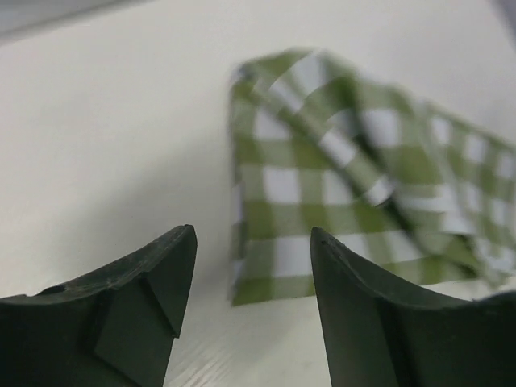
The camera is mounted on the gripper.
Left of the end effector or right of it, where's the checked cloth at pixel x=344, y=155?
Right.

If the hand keeps moving straight where it points, how far until the fingertips are level with the checked cloth in cm?
About 9 cm.

